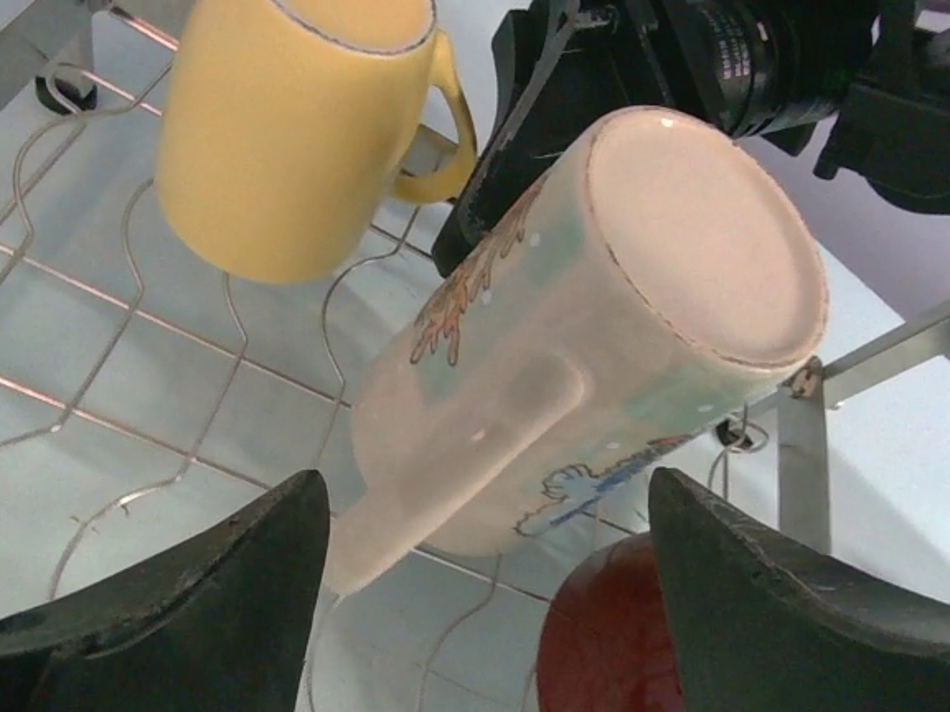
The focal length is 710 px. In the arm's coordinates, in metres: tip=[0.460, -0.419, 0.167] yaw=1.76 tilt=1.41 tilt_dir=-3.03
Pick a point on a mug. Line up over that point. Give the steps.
Mug: pixel (305, 74)
Where the gripper would land: (404, 547)
Error right in the picture ≈ -0.050 m
Error up in the picture ≈ 0.111 m
Picture right, in the arm's axes = (cos(yaw), sin(yaw)) = (cos(1.76), sin(1.76)) = (-0.188, 0.982)
Picture up, in the arm's axes = (-sin(yaw), cos(yaw)) = (-0.982, -0.188)
Move = error right * picture right + error up * picture up = -0.050 * (-0.188, 0.982) + 0.111 * (-0.982, -0.188) = (-0.100, -0.070) m
Goal = tip + move = (0.460, -0.419) + (-0.100, -0.070) = (0.360, -0.489) m
Distance to move = sqrt((-0.100)^2 + (-0.070)^2) = 0.122 m
Lined up before moving (within 0.02 m)? 0.122 >= 0.02, so no
